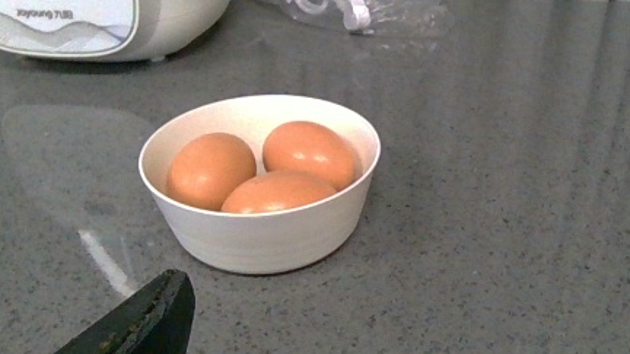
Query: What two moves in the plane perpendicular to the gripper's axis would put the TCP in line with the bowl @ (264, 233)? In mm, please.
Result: 55 millimeters left and 83 millimeters down.
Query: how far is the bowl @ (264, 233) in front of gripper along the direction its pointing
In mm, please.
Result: 124 millimeters.
